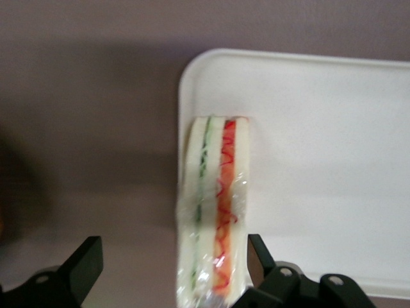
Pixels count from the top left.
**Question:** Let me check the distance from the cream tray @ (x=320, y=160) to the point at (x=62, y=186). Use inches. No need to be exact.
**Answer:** around 10 in

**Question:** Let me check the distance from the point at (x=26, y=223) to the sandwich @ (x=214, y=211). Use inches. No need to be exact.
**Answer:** around 10 in

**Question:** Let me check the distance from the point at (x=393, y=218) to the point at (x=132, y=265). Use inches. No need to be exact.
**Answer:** around 12 in

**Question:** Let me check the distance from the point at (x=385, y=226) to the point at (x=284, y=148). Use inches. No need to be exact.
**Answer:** around 6 in

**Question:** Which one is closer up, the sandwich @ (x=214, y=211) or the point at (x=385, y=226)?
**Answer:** the sandwich @ (x=214, y=211)

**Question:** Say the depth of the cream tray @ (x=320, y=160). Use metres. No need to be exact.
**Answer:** around 0.23 m

